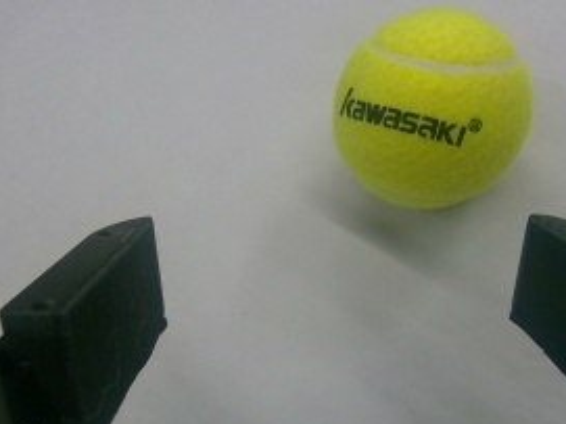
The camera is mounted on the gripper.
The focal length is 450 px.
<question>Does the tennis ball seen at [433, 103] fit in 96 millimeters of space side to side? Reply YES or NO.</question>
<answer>YES</answer>
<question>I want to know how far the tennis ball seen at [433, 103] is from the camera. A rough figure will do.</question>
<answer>0.13 meters</answer>
